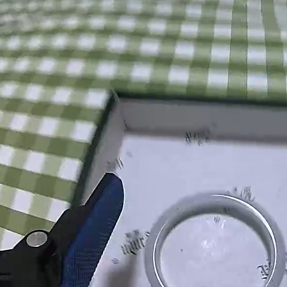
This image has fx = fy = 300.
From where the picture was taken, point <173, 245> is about 15.2 cm away.
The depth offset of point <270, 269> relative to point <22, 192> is -5.1 cm.
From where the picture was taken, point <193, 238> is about 15.2 cm away.
